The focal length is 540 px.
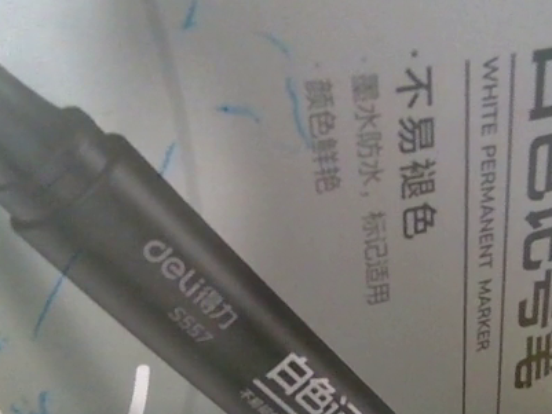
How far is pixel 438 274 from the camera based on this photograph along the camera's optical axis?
0.07 metres

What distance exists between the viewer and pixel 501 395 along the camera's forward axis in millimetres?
78

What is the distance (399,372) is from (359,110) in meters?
0.04

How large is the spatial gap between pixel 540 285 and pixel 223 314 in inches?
1.70

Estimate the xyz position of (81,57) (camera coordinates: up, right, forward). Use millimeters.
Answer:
(15, -19, 53)

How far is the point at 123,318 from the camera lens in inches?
2.51

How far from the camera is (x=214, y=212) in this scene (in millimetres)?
61

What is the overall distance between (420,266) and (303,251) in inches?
0.62

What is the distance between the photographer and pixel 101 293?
62mm

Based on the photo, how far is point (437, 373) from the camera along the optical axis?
0.08 meters

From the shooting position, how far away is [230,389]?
0.231ft

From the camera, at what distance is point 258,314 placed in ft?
0.22

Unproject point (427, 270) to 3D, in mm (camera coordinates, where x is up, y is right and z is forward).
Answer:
(-8, 20, 69)

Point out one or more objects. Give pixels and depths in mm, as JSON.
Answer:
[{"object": "flat grey cardboard box", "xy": [329, 151], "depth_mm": 61}]

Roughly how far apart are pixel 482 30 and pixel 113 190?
42 millimetres
